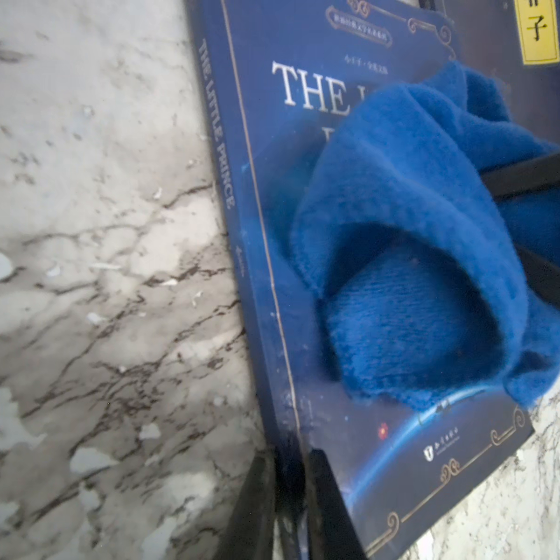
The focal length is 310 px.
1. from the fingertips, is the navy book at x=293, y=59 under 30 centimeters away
yes
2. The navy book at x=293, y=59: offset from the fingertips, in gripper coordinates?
right: 0.4 centimeters, up: 10.3 centimeters, forward: 6.6 centimeters
